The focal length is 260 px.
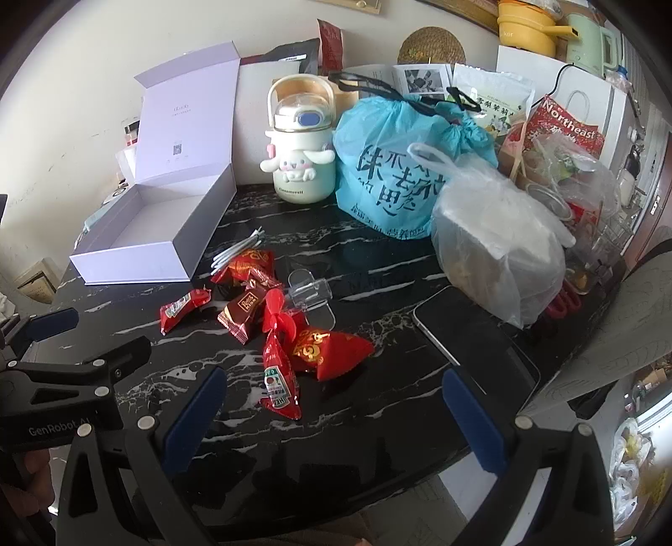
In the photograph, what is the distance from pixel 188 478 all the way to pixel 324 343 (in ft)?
0.522

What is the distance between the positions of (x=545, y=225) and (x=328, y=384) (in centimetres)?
25.9

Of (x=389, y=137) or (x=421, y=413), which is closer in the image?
(x=421, y=413)

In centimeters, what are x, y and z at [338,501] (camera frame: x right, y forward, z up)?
(0.3, 13.7, -14.9)

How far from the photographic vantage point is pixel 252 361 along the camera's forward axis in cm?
21.1

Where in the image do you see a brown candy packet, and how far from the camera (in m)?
[246, 311], 0.231 m

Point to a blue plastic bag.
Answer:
(399,168)

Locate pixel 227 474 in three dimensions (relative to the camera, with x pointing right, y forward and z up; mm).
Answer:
(-80, 144, -137)

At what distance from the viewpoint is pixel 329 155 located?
29.6 centimetres

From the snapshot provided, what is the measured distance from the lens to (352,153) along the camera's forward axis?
0.262 meters

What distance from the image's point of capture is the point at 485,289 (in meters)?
0.227

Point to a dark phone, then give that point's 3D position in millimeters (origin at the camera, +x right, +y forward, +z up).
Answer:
[475, 336], at (136, 220, -44)

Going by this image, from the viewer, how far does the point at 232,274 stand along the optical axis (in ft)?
0.835

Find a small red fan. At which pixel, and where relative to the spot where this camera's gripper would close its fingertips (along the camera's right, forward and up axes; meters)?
(279,313), offset (-0.045, 0.074, 0.018)

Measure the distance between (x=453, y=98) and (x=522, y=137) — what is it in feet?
0.536

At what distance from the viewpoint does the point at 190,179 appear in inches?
15.28

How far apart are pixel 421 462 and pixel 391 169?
27.3 cm

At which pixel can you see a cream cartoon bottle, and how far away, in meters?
(300,151), 0.298 meters

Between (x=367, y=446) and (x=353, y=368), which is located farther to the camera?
(x=353, y=368)

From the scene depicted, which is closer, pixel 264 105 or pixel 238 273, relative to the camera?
pixel 238 273

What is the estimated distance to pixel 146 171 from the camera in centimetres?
36.7

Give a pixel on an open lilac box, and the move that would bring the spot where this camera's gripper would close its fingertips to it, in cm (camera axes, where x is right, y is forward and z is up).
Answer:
(156, 235), offset (-28.5, 20.4, 12.4)

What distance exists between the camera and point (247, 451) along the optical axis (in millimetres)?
159
